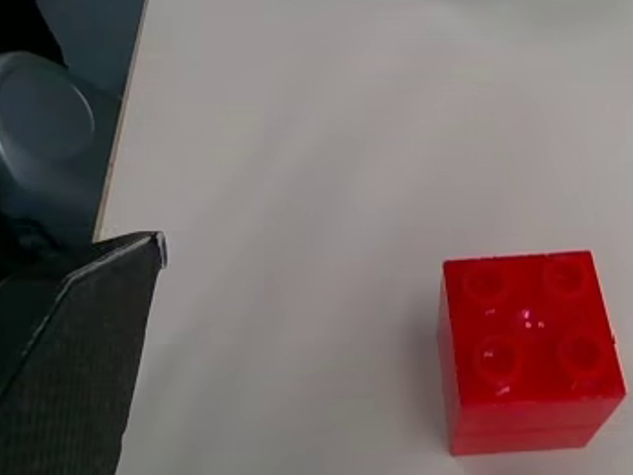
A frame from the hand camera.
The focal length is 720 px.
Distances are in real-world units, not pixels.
point-to-point distance the spot at column 230, row 308–the spot at column 30, row 110	9.8 in
farther item, the spot at column 215, row 244 vs the spot at column 499, row 308	The spot at column 215, row 244
distance camera to the spot at column 42, row 80	15.4 in
nearer of the spot at column 30, row 110 and the spot at column 77, row 299	The spot at column 77, row 299
spatial distance the spot at column 364, row 141 to the spot at column 42, row 80	9.9 in
lens-to-spot at column 230, row 308 distance	7.1 in
